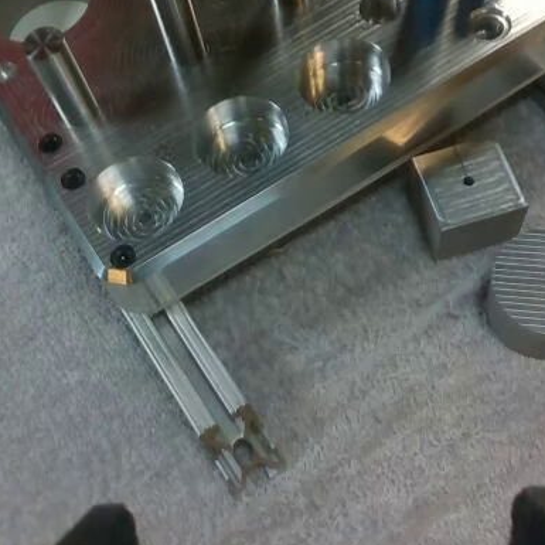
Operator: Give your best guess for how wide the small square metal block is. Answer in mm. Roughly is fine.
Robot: ~43 millimeters
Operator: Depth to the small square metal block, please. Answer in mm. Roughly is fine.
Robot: ~375 millimeters
